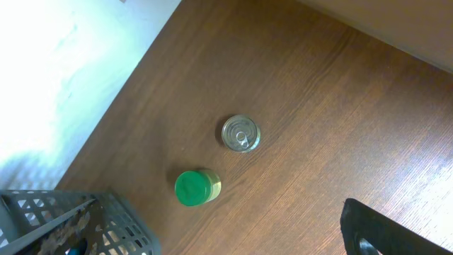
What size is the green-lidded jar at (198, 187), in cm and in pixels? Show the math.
Actual size ~ 9.3 cm
Edges: (175, 191), (220, 184)
Apparent size = sqrt((220 - 175)**2 + (191 - 184)**2) = 46 px
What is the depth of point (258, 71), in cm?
50.3
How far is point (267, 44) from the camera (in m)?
0.51
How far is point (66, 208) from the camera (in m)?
0.41
